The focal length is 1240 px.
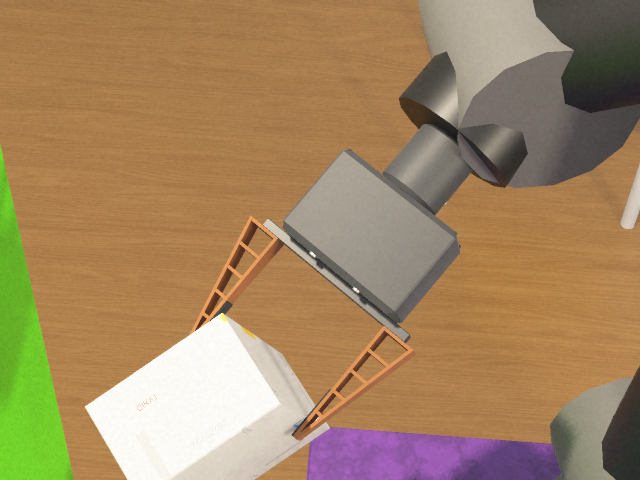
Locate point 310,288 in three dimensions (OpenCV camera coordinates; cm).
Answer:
(-1.8, 9.3, 236.3)

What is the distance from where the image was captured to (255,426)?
0.66 metres

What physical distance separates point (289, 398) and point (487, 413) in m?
1.53

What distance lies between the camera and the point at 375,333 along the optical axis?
2.30 meters

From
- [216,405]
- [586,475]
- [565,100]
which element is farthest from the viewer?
[586,475]

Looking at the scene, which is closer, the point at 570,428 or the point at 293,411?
the point at 293,411

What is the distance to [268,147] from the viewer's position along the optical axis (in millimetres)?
2613

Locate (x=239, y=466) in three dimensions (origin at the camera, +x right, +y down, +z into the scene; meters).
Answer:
(-0.048, 0.135, 0.734)

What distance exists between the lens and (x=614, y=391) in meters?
0.89

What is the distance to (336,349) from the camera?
2270mm

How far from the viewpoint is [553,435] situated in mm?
926

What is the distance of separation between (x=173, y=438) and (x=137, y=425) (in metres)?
0.02

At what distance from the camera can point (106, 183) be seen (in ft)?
8.29

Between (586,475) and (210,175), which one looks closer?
(586,475)

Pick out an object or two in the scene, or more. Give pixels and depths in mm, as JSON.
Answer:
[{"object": "box", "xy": [206, 409], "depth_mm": 653}]

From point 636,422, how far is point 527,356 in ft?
4.83

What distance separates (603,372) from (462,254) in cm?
36.5

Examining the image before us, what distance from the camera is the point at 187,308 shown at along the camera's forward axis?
2.32 meters
